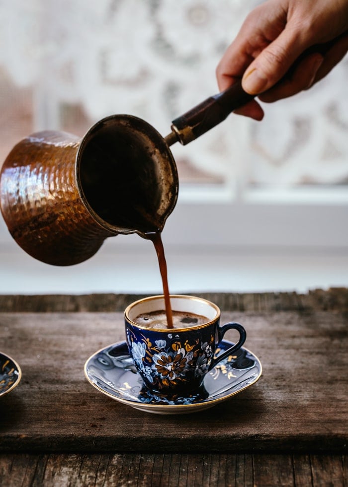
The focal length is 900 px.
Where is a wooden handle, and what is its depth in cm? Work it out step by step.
Pixel: (223, 104)
Endpoints: (165, 140), (340, 36)
Apparent size = √((340 - 165)² + (140 - 36)²) = 204 px
Actual size ≈ 15.3 cm
Distance from the camera = focal length · actual size / apparent size = 900 · 15.3 / 204 = 67.5 cm
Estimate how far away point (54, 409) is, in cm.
57.2
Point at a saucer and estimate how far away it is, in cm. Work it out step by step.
Pixel: (138, 396)
Endpoints: (86, 377), (256, 380)
Apparent size = √((256 - 86)² + (380 - 377)²) = 170 px
Actual size ≈ 11.3 cm
Distance from the camera = focal length · actual size / apparent size = 900 · 11.3 / 170 = 59.8 cm
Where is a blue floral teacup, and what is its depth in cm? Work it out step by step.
Pixel: (177, 344)
Endpoints: (129, 350), (245, 335)
Apparent size = √((245 - 129)² + (350 - 335)²) = 117 px
Actual size ≈ 7.6 cm
Distance from the camera = focal length · actual size / apparent size = 900 · 7.6 / 117 = 58.5 cm
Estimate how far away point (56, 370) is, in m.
0.63
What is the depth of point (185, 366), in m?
0.58
